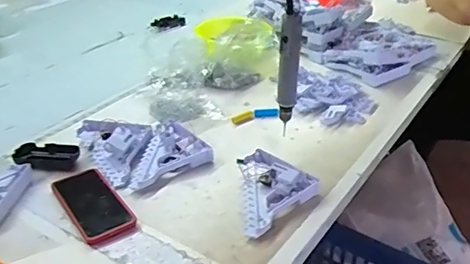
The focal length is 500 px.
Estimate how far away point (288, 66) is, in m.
0.820
